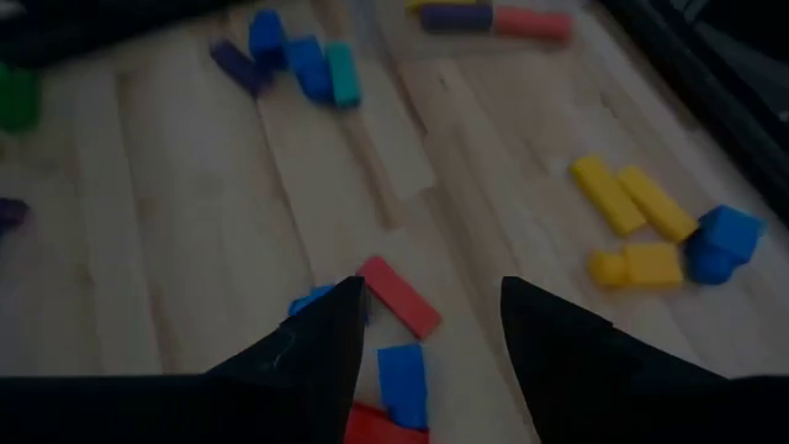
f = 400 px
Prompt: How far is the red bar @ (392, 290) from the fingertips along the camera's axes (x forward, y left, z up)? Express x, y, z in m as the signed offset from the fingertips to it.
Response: 0.211, 0.015, -0.035

